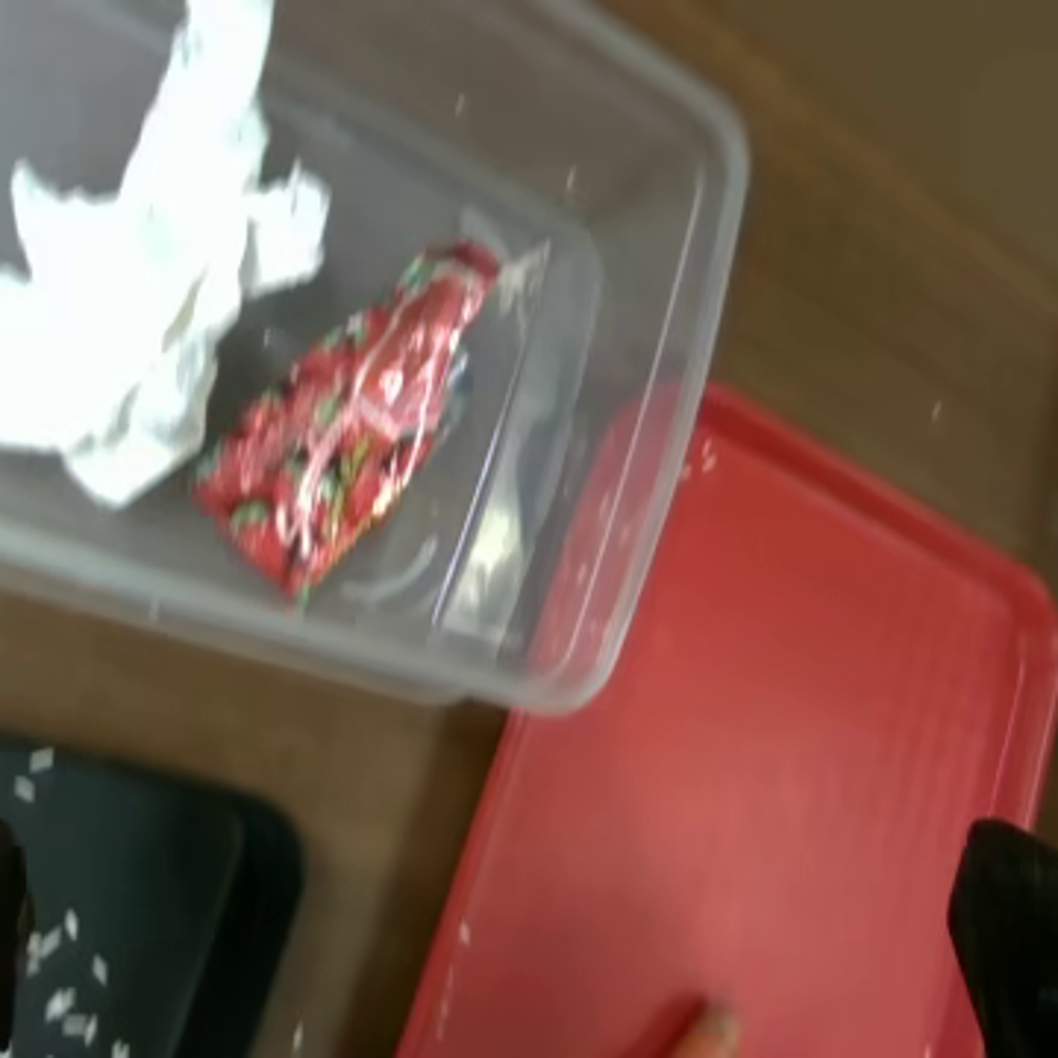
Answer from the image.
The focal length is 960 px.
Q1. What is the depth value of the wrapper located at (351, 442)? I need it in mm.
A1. The depth is 315 mm.

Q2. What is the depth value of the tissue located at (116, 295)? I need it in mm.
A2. The depth is 250 mm.

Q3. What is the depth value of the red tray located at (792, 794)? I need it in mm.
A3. The depth is 415 mm.

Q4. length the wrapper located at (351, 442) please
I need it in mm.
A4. Probably 128 mm.

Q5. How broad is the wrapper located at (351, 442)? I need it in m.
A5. Around 0.051 m, I'd say.

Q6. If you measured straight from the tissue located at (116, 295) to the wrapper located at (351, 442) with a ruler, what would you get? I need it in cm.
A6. 9.0 cm

